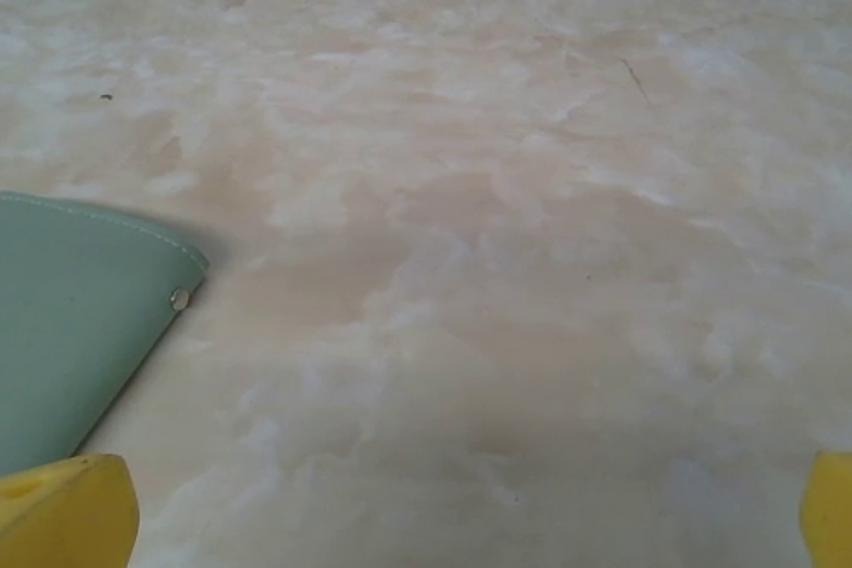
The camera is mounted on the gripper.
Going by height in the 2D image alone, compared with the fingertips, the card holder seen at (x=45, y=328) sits higher.
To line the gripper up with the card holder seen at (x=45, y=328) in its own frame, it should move 0.12 m left and 0.03 m down.
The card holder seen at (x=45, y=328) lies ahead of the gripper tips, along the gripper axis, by 0.09 m.
